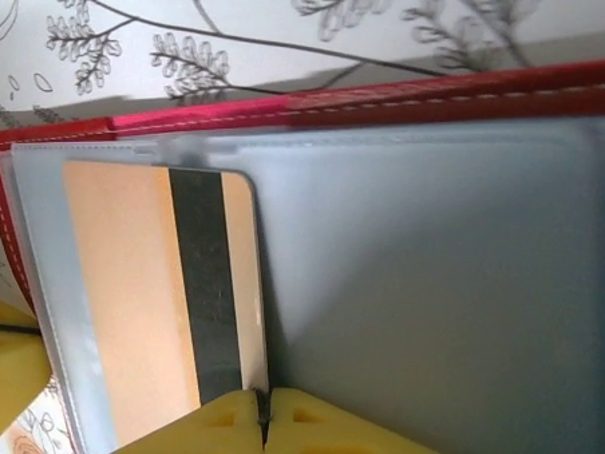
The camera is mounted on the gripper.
| depth of point (569,324) | 64 mm. |
| depth of point (90,89) | 109 mm. |
| depth of point (42,417) | 179 mm. |
| depth of point (572,168) | 59 mm. |
